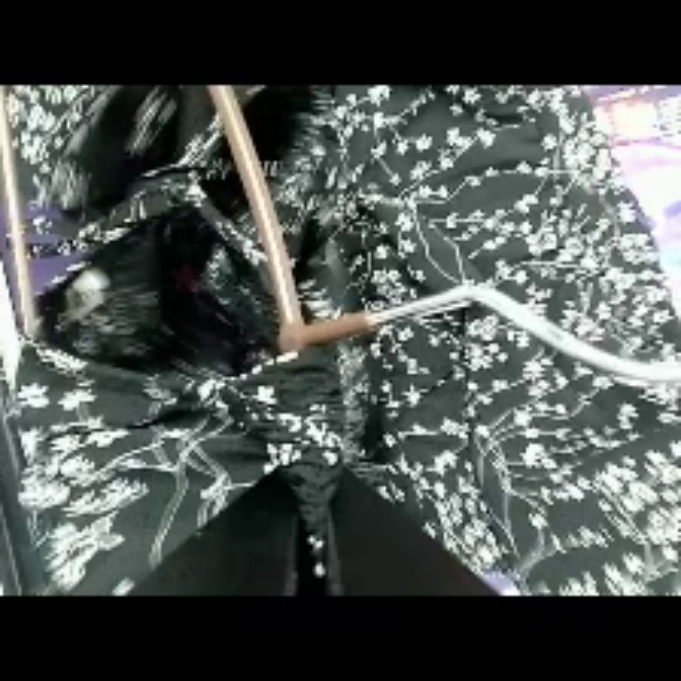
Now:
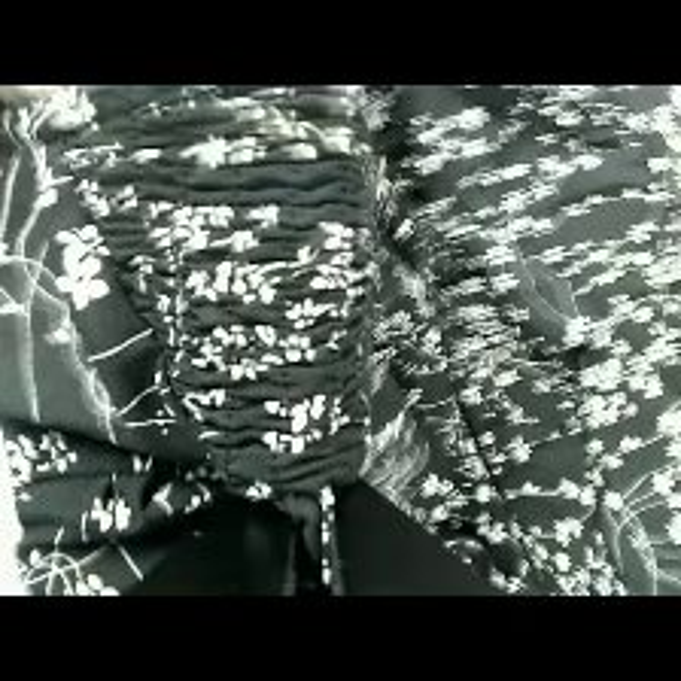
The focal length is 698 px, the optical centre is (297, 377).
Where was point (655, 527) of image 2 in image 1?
[512, 454]
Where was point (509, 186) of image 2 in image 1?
[419, 157]
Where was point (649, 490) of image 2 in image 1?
[510, 424]
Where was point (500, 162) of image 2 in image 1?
[415, 136]
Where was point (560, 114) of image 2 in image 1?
[469, 96]
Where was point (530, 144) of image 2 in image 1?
[442, 121]
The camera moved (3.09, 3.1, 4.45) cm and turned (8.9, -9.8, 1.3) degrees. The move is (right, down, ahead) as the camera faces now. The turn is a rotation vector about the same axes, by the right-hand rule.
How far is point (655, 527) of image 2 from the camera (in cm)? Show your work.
Match in image 1: (512, 454)
Lens distortion: small
Without the rotation = (512, 454) rotated by (-8.9, 9.8, -1.3) degrees = (664, 570)
Disparity in y = 570 - 527 = 43 px
Pixels from centre = 570 - 377 = 193 px
Depth = (focal length * move down - pixels from centre * move ahead) / disparity = (698 * 3.1 - 193 * 4.45) / 43 = (2163.8 - 858.85) / 43 = 1304.95 / 43 = 30.3 cm
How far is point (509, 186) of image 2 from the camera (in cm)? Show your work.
Match in image 1: (419, 157)
Lens distortion: small
Without the rotation = (419, 157) rotated by (-8.9, 9.8, -1.3) degrees = (536, 261)
Disparity in y = 261 - 186 = 75 px
Pixels from centre = 261 - 377 = -116 px
Depth = (focal length * move down - pixels from centre * move ahead) / disparity = (698 * 3.1 - (-116) * 4.45) / 75 = (2163.8 - (-516.2)) / 75 = 2680 / 75 = 35.7 cm
